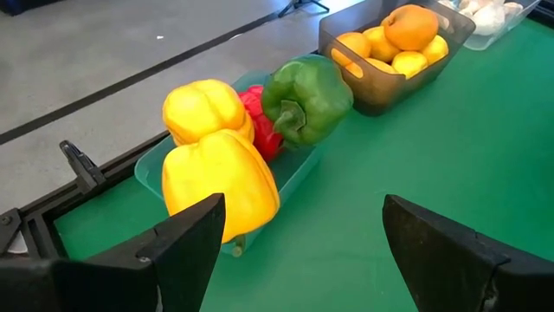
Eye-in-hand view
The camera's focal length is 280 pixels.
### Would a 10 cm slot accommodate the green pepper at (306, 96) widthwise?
Yes

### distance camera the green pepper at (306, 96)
23.1 cm

